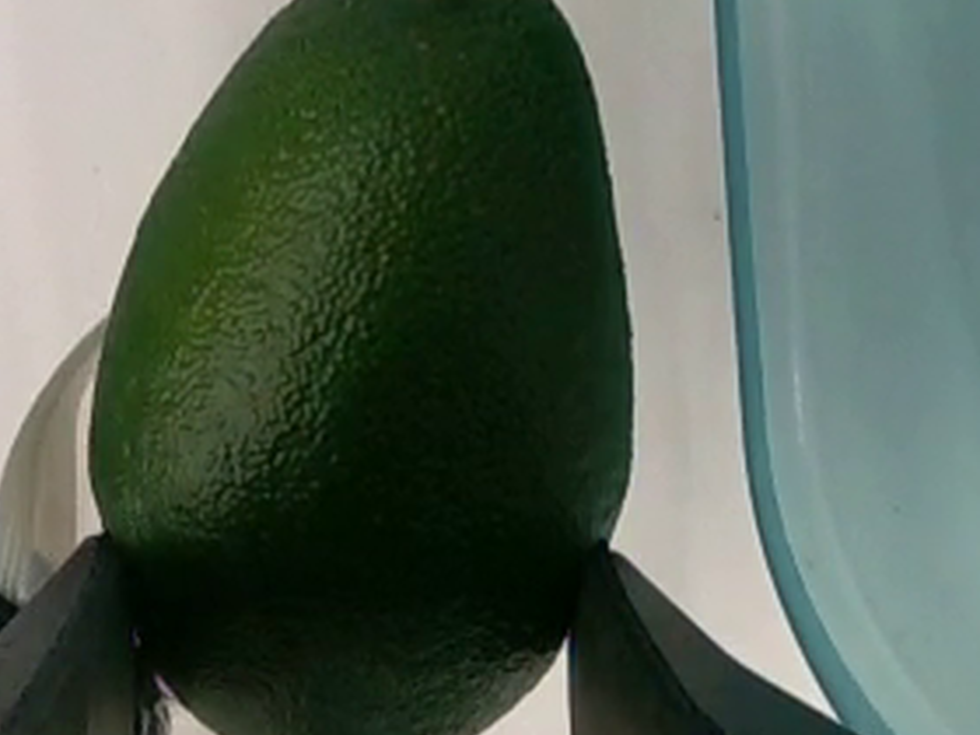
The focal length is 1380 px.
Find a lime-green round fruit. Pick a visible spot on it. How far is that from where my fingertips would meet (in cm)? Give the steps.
Where the fingertips would meet: pixel (358, 582), depth ≈ 14.9 cm
Lime-green round fruit: pixel (365, 425), depth ≈ 12.2 cm
Forward = object depth - fingertip depth = 12.2 - 14.9 = -2.7 cm
Right of the fingertips ≈ 0.1 cm
Down from the fingertips ≈ -1.7 cm
Straight-line distance = √(forward² + right² + down²) = √((-2.7)² + 0.1² + (-1.7)²) = 3.2 cm
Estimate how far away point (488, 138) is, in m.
0.121
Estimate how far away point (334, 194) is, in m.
0.119
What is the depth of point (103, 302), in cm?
59.1
